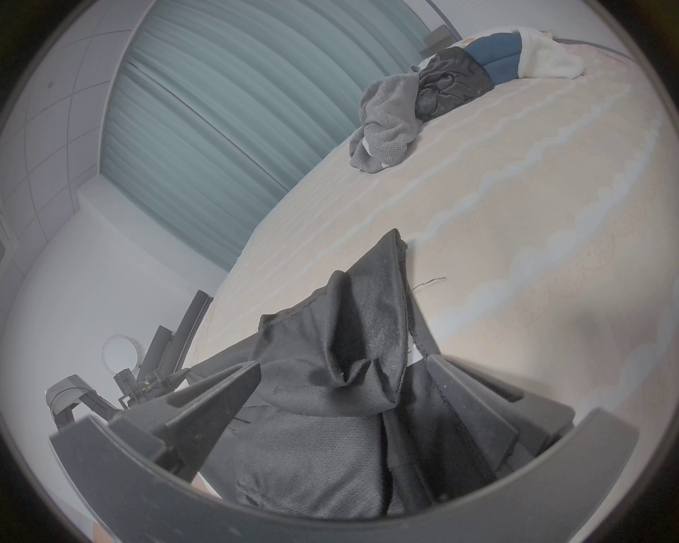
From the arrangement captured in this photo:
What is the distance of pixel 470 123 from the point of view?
0.173m

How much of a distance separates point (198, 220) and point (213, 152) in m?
0.850

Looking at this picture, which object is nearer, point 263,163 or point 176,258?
point 263,163

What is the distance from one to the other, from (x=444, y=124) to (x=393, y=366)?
345 mm

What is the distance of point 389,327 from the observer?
0.113m

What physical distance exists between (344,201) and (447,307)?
0.259m

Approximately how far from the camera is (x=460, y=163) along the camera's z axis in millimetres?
150

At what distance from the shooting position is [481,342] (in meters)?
0.074

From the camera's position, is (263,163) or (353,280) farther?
(263,163)

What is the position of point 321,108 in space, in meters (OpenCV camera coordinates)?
(-0.127, -1.171, 1.046)

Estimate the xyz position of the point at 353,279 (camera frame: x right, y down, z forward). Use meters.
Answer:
(0.011, 0.007, 0.147)

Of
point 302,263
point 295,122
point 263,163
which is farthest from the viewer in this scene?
point 263,163

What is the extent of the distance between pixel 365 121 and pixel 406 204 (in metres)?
0.250

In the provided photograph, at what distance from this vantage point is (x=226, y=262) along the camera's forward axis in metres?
2.265

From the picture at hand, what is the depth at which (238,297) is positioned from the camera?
50.6cm

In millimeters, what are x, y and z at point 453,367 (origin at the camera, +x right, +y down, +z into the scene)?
(52, 44, 69)

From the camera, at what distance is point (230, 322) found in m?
0.427

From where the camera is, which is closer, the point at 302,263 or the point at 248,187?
the point at 302,263

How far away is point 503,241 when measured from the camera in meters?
0.089

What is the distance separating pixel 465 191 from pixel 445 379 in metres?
0.146

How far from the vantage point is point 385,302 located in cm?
12.5

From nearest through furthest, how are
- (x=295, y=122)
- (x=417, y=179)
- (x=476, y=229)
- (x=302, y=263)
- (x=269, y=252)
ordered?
(x=476, y=229) < (x=417, y=179) < (x=302, y=263) < (x=269, y=252) < (x=295, y=122)

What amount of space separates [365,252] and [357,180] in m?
0.207
